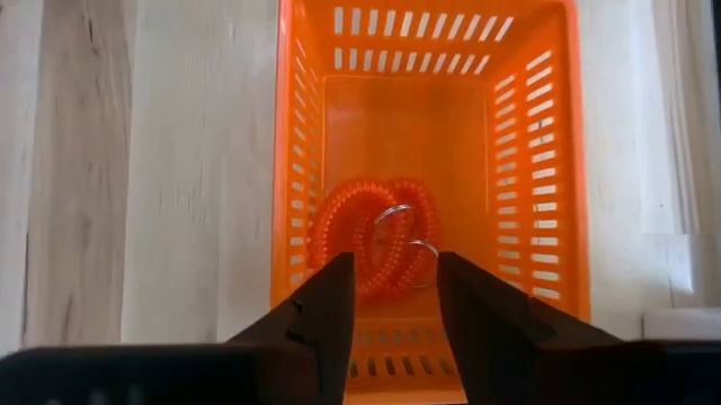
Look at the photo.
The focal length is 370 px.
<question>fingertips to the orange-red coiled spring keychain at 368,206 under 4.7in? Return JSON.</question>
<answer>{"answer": true}</answer>
